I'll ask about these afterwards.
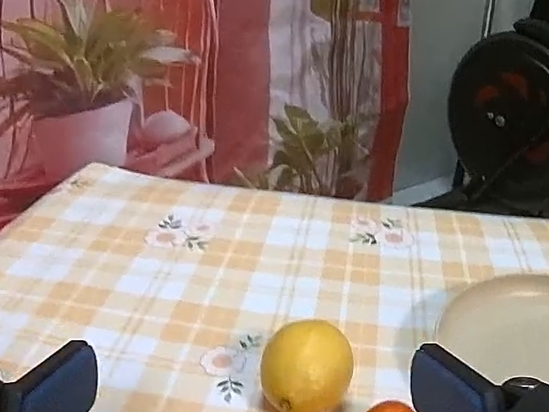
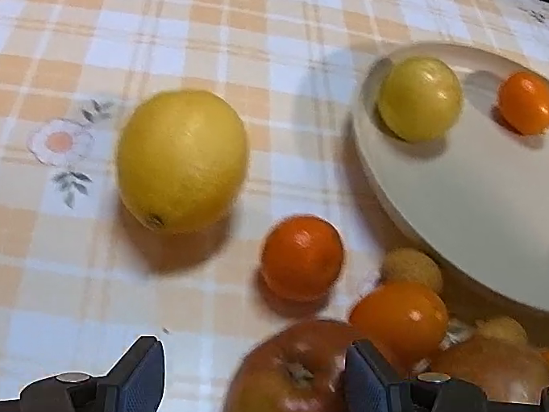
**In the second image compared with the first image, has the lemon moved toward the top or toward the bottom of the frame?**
toward the top

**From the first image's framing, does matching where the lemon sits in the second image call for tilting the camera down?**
yes

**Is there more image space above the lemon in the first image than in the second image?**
yes

